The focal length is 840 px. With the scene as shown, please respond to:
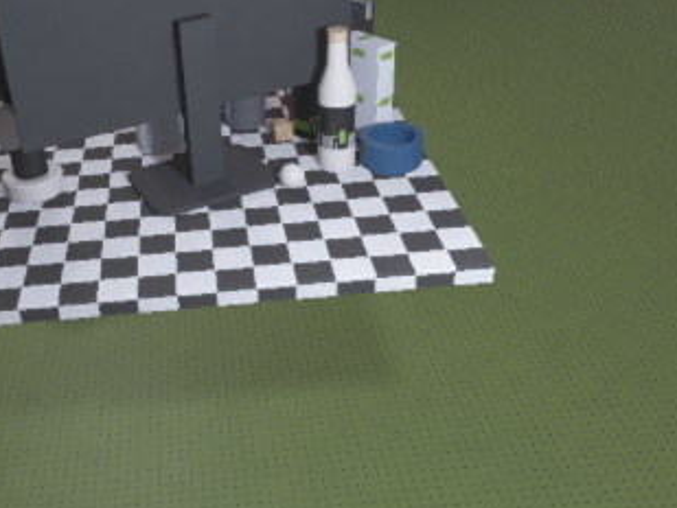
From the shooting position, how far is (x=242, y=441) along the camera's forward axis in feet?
6.783

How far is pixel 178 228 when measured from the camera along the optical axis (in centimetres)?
124.1

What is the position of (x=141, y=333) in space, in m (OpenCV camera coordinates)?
(-0.573, 0.235, 2.401)

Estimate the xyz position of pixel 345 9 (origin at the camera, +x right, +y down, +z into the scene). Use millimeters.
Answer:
(10, -393, 1353)

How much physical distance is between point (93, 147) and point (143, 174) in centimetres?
17.0

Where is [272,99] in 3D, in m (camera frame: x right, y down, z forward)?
(-0.129, -0.305, 1.646)

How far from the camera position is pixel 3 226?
1.241 m

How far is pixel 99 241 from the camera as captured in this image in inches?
47.55

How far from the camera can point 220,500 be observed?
1.914m

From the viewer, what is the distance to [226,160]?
4.609ft

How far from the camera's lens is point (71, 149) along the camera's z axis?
1.464 metres

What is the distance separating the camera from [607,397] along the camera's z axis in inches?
88.34

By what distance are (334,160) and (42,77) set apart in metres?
0.489

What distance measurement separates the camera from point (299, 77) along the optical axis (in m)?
1.368
